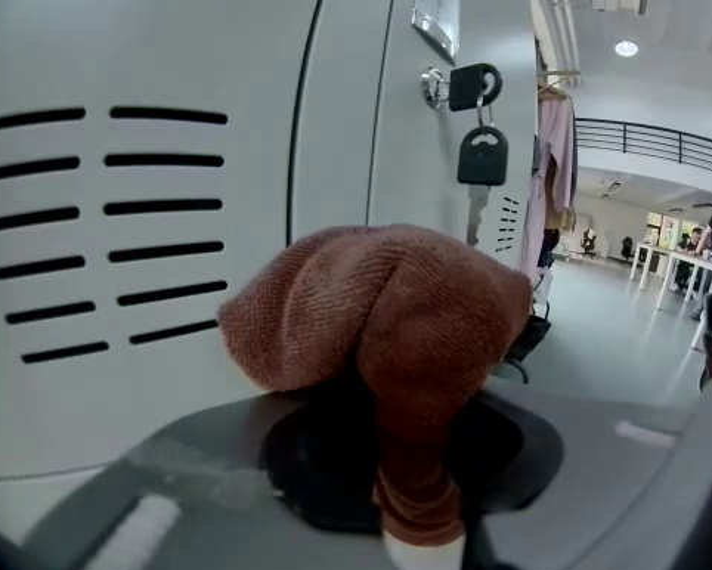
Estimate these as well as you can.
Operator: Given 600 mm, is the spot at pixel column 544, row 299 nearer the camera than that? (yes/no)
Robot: No.
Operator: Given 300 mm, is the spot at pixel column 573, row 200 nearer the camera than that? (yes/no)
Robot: No.
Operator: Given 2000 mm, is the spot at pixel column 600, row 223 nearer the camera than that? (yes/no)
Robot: No.
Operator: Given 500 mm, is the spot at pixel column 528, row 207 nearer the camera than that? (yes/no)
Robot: No.
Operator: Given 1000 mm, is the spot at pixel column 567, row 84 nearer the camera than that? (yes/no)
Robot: No.
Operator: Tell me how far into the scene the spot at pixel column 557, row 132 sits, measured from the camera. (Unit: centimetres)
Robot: The spot at pixel column 557, row 132 has a depth from the camera of 53.7 cm.
